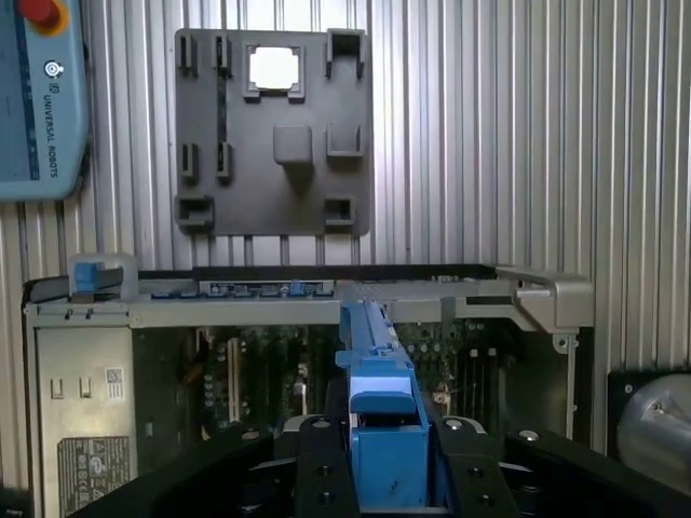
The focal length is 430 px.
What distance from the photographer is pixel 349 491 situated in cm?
7.7

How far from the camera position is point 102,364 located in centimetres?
30.1

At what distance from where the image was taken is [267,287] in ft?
1.465

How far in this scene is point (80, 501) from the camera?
306 millimetres

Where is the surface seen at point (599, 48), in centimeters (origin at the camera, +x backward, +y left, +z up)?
(-47.8, -29.0, 24.6)

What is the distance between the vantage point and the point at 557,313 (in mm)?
317

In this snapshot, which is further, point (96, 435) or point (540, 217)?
point (540, 217)

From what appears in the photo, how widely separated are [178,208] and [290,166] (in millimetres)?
124

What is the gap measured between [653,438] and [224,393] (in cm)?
47.9

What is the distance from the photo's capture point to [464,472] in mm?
84

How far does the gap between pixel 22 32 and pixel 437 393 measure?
1.792 ft

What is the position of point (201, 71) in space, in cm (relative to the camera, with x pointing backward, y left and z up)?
(-44.1, 15.0, 20.1)

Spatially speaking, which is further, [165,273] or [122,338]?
[165,273]

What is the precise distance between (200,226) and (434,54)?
12.34 inches

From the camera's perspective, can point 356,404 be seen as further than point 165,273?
No

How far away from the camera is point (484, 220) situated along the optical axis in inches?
18.76

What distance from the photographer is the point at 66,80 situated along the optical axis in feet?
1.319

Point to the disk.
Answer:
(376, 351)
